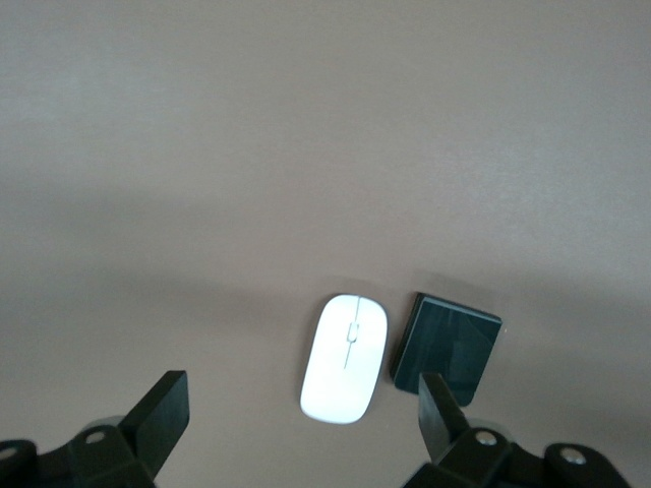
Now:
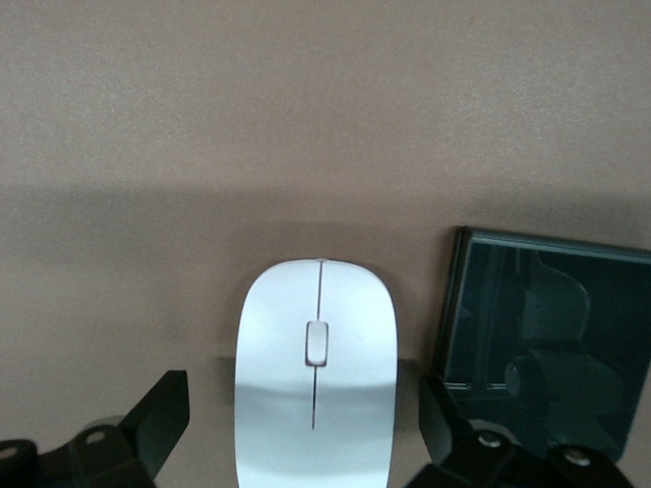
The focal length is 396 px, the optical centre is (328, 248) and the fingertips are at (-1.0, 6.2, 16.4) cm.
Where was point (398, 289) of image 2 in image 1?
[388, 315]
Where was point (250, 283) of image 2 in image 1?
[323, 300]
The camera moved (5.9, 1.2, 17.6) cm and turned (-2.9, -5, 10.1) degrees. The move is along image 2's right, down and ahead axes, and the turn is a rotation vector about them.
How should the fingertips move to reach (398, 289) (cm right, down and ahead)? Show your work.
In image 1: (388, 315)
Lens distortion: small
With the camera's turn undone = (388, 315) rotated by (2.9, 5, -10.1) degrees = (432, 281)
Disparity in x = 432 - 398 = 34 px
Pixels from centre = 432 - 328 = 104 px
Depth = (focal length * move right - pixels from centre * move ahead) / disparity = (396 * 5.9 - 104 * 17.6) / 34 = (2336.4 - 1830.4) / 34 = 506 / 34 = 14.9 cm
Right of the camera = (x - centre x) * depth / focal length = (398 - 328) * 14.9 / 396 = 2.6 cm
Down from the camera = (y - centre y) * depth / focal length = (289 - 248) * 14.9 / 396 = 1.5 cm
Offset = (right, down, depth) - fingertips = (2.6, 1.5, 14.9) - (-1.0, 6.2, 16.4) = (3.6, -4.7, -1.5) cm
Is that point where the fingertips would close? no
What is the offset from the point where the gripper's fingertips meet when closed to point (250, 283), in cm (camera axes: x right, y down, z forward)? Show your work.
In image 1: (323, 300)
Lens distortion: small
With the camera's turn undone = (323, 300) rotated by (2.9, 5, -10.1) degrees = (365, 277)
Disparity in x = 365 - 250 = 115 px
Pixels from centre = 365 - 328 = 37 px
Depth = (focal length * move right - pixels from centre * move ahead) / disparity = (396 * 5.9 - 37 * 17.6) / 115 = (2336.4 - 651.2) / 115 = 1685.2 / 115 = 14.7 cm
Right of the camera = (x - centre x) * depth / focal length = (250 - 328) * 14.7 / 396 = -2.9 cm
Down from the camera = (y - centre y) * depth / focal length = (283 - 248) * 14.7 / 396 = 1.3 cm
Offset = (right, down, depth) - fingertips = (-2.9, 1.3, 14.7) - (-1.0, 6.2, 16.4) = (-1.9, -4.9, -1.7) cm
Is that point where the fingertips would close? no
